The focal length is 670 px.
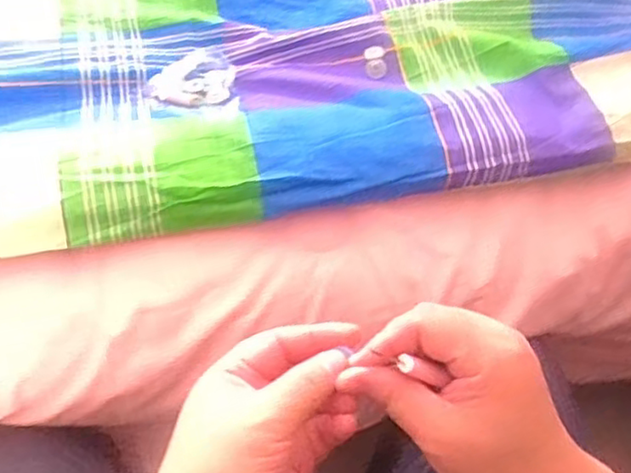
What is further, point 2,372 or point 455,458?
point 2,372

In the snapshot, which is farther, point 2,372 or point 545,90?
point 545,90

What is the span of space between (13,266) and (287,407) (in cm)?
31.5

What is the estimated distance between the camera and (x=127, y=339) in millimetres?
542

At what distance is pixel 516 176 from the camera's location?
1.969 ft

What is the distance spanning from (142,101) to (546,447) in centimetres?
45.2

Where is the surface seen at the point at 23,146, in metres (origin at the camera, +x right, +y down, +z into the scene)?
(-0.242, -0.074, 0.552)

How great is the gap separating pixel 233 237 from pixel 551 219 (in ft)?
0.95

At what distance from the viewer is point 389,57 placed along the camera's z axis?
65.1 centimetres

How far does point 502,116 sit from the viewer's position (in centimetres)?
60.4

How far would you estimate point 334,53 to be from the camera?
0.65 metres

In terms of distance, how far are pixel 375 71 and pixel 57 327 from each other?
36.9cm

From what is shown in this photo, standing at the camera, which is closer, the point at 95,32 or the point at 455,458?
the point at 455,458

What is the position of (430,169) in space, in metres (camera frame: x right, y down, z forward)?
(0.098, -0.057, 0.568)

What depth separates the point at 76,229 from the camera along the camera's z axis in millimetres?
527

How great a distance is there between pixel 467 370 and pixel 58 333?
1.182 ft

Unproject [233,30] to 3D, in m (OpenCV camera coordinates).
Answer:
(-0.081, -0.204, 0.659)

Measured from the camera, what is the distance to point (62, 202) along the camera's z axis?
0.52 m

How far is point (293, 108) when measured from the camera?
1.959 feet

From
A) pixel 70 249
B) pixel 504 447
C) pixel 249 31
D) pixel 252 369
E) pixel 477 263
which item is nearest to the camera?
pixel 504 447

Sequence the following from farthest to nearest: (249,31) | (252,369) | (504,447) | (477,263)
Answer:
(249,31) → (477,263) → (252,369) → (504,447)

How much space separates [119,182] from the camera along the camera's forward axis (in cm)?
53.2

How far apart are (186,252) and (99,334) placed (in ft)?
0.32
